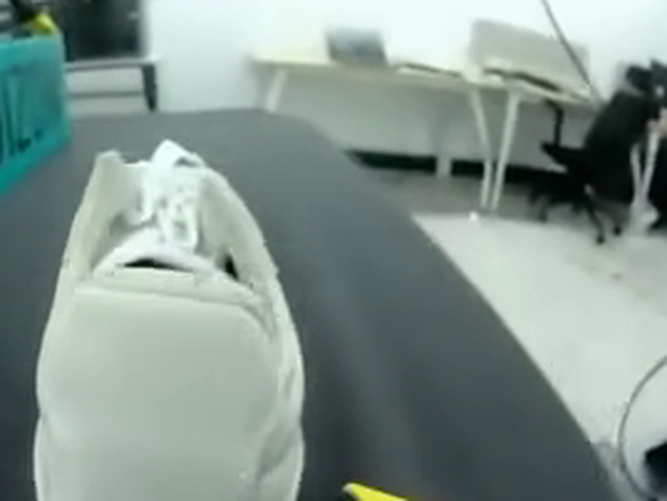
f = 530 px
Prompt: Which of pixel <447, 58> and pixel <182, 1> is the camera farther from?
Response: pixel <447, 58>

Prompt: What distance is pixel <286, 102> from the camera at? [metres]
Response: 3.17 metres

Prompt: the depth at pixel <373, 152>? [metres]
Response: 3.43 metres

Prompt: At what distance from the camera does pixel <221, 16> appear? [metres]
Response: 2.78 metres

Prompt: Which one is closer to the lens, pixel <410, 199> or pixel <38, 117>, in this image?
Response: pixel <38, 117>

